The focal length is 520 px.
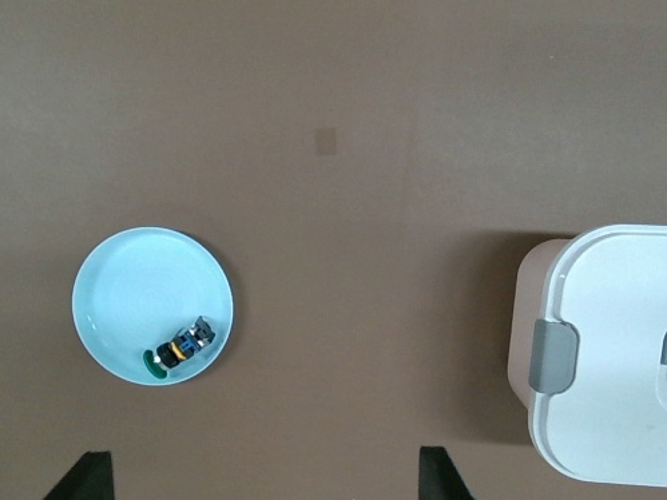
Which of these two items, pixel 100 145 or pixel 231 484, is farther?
pixel 231 484

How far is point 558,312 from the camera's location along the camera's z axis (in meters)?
0.461

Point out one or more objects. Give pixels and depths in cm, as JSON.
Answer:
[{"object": "white lidded box", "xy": [619, 338], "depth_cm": 46.5}, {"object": "green cap", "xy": [178, 346], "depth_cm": 56.4}, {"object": "light blue plate", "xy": [124, 296], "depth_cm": 59.2}]

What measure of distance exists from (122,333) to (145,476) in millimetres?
183

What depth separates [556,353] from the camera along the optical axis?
0.462 metres

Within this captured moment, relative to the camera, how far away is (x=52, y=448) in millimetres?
608

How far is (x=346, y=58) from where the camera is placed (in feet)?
1.902

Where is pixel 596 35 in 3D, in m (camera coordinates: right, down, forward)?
(0.289, -0.236, 0.590)

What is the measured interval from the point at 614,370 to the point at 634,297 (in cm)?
6.7

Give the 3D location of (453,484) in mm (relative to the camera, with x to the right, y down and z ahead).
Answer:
(29, 57, 125)

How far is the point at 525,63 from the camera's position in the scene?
1.934 feet

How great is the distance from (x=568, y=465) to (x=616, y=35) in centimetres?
45.8

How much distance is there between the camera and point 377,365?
0.616m

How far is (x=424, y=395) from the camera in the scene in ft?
2.040

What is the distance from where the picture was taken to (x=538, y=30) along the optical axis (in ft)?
1.925

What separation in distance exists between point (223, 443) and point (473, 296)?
347 mm

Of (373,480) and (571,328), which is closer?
(571,328)
